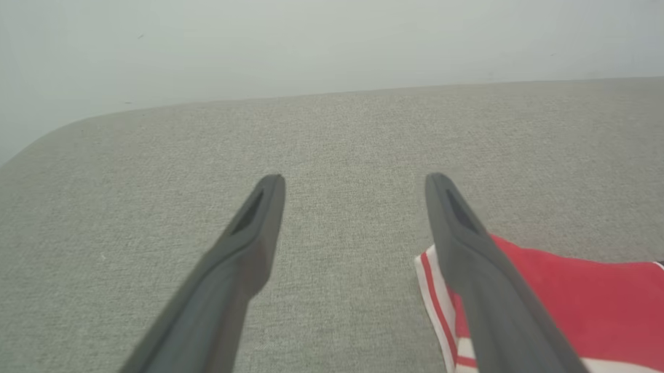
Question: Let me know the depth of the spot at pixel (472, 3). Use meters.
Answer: around 0.530 meters

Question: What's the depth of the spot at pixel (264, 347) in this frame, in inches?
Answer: around 7.8 inches

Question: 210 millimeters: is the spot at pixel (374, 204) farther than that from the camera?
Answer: yes

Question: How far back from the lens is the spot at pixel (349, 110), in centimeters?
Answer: around 40.4 centimeters

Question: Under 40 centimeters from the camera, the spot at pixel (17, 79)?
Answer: no

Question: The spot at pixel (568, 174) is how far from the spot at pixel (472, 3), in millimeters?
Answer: around 384 millimeters

